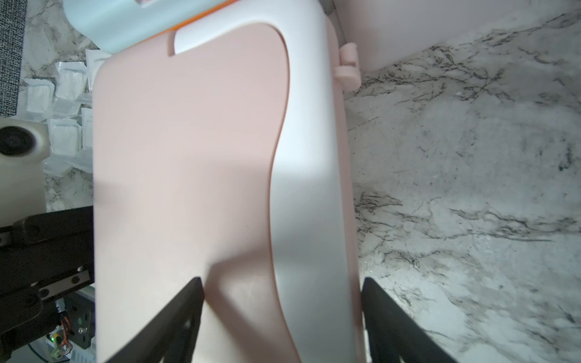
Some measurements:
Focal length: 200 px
camera distance: the spot at pixel (241, 143) less than the spot at pixel (109, 88)? True or false?
=> true
camera distance: the spot at pixel (144, 108) less than the spot at pixel (326, 144)? True or false?
=> false
the camera and the spot at pixel (207, 167) more than 9 in apart? True or false?
=> false
how far away is the spot at pixel (210, 160) from the camera in this shot
=> 3.8 in
The spot at pixel (229, 120) closer than 2 in to the lens? True or false?
=> false
Calculate the distance from the spot at pixel (241, 143) to the spot at pixel (326, 144).
=> 1.4 in
